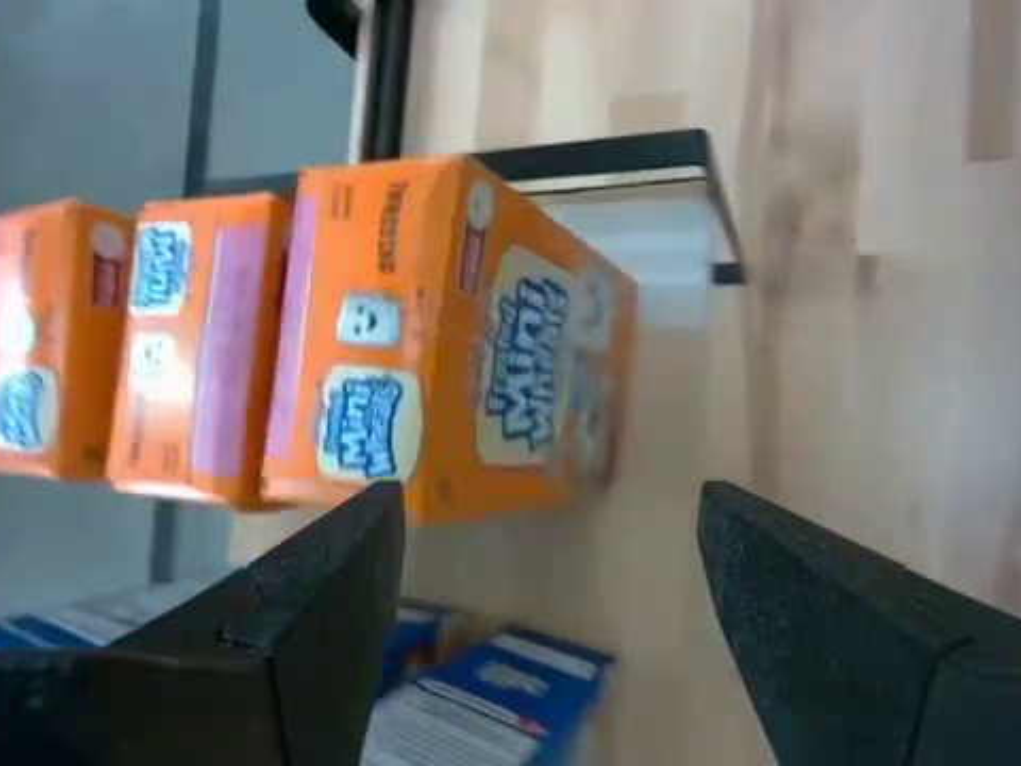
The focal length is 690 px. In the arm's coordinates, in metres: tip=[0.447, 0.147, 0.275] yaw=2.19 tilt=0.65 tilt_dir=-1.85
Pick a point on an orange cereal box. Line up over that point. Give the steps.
Orange cereal box: pixel (198, 352)
Spot straight below the gripper: (743, 496)
Offset right in the picture ≈ -0.084 m
Offset up in the picture ≈ 0.034 m
Picture right, in the arm's axes = (cos(yaw), sin(yaw)) = (cos(2.19), sin(2.19)) = (-0.580, 0.814)
Picture up, in the arm's axes = (-sin(yaw), cos(yaw)) = (-0.814, -0.580)
Move = offset right · picture right + offset up · picture up = -0.084 · (-0.580, 0.814) + 0.034 · (-0.814, -0.580) = (0.021, -0.088) m
New position = tip + move = (0.447, 0.147) + (0.021, -0.088) = (0.468, 0.059) m
Distance to move = √(0.021² + (-0.088)²) = 0.090 m
Already lined up (within 0.02 m)? 0.090 ≥ 0.02, so no
